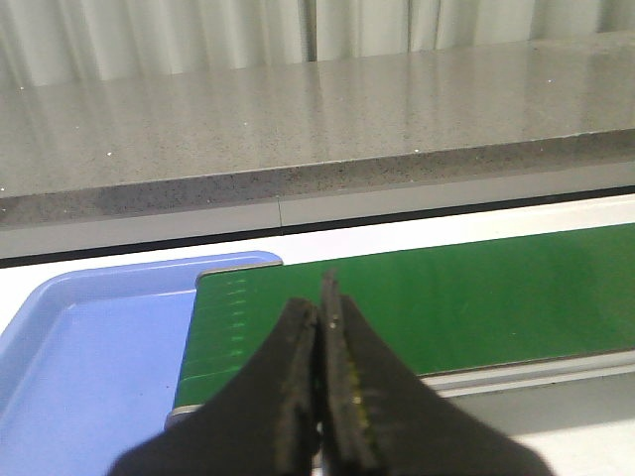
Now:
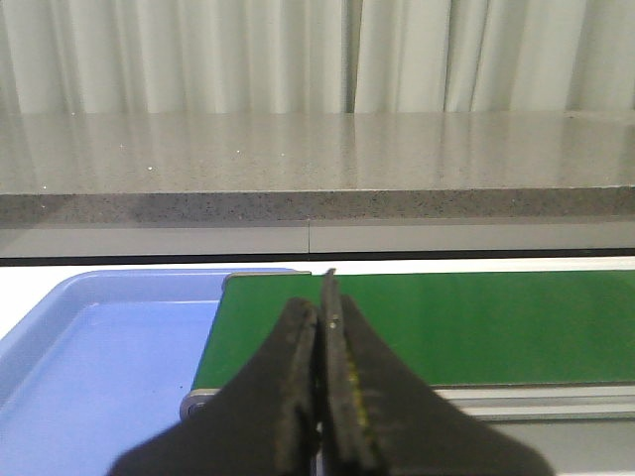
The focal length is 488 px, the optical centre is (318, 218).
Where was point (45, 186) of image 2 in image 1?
[3, 188]
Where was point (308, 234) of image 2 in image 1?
[277, 209]
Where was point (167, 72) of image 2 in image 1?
[114, 35]
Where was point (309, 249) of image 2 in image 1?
[279, 223]
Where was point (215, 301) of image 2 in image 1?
[191, 294]
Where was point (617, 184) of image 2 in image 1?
[577, 132]
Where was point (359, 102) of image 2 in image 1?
[321, 46]
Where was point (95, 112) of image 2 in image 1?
[44, 84]
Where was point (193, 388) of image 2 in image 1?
[175, 404]
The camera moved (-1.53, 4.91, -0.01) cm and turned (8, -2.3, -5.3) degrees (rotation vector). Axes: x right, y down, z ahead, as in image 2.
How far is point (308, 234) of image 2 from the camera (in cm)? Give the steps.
Match in image 1: (277, 209)
Lens distortion: small
Without the rotation = (277, 209) rotated by (-8, 2.3, 5.3) degrees = (294, 274)
Shift in y = 274 − 234 = 40 px
Pixels from centre = 274 − 218 = 56 px
Depth = (focal length × move down − pixels from centre × move ahead) / shift = (488 × 4.91 − 56 × (-0.01)) / 40 = (2396.08 − (-0.56)) / 40 = 2396.64 / 40 = 59.9 cm
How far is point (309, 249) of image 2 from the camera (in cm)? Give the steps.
Match in image 1: (279, 223)
Lens distortion: small
Without the rotation = (279, 223) rotated by (-8, 2.3, 5.3) degrees = (295, 289)
Shift in y = 289 − 249 = 40 px
Pixels from centre = 289 − 218 = 71 px
Depth = (focal length × move down − pixels from centre × move ahead) / shift = (488 × 4.91 − 71 × (-0.01)) / 40 = (2396.08 − (-0.71)) / 40 = 2396.79 / 40 = 59.9 cm
